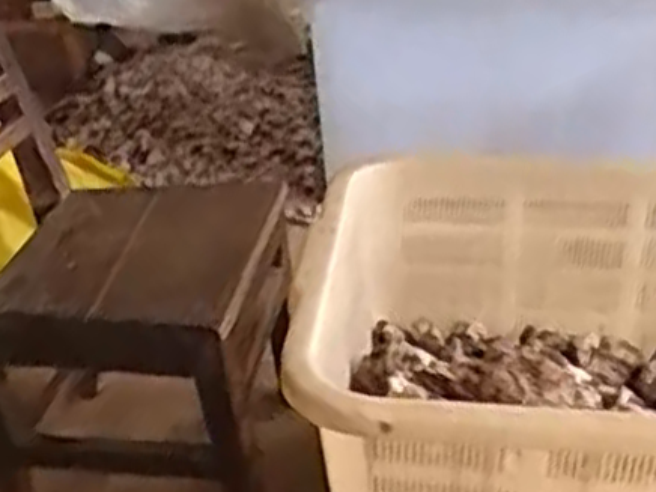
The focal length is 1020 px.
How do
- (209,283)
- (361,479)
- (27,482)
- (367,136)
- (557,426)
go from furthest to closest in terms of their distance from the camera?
1. (367,136)
2. (27,482)
3. (209,283)
4. (361,479)
5. (557,426)

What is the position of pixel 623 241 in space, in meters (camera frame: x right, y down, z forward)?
(0.315, -0.005, 1.098)

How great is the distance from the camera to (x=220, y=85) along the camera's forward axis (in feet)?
6.075

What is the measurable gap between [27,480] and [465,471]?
46.1cm

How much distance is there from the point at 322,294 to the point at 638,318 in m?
0.447

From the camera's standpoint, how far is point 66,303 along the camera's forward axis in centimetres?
87.8

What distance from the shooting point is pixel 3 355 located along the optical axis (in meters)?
0.906

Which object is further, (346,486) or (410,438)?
(346,486)

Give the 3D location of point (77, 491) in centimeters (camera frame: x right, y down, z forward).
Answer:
(-25.0, 24.4, 101.5)

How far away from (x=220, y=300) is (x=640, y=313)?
51.0 centimetres

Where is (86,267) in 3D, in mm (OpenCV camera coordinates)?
(-220, 19, 927)

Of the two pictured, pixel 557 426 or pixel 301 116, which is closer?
pixel 557 426

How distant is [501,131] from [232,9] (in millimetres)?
620

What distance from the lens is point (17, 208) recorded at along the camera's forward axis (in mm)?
1194

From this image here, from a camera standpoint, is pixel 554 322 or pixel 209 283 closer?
pixel 209 283

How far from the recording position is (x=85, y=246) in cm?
94.8

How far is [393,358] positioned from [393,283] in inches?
8.28

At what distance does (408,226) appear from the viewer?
3.649 feet

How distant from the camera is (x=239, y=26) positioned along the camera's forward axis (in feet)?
6.308

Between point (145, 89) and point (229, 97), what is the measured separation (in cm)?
15.0

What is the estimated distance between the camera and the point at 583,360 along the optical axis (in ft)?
3.478

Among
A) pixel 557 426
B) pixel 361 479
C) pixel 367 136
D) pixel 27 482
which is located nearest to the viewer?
pixel 557 426

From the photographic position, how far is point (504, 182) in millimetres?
1029
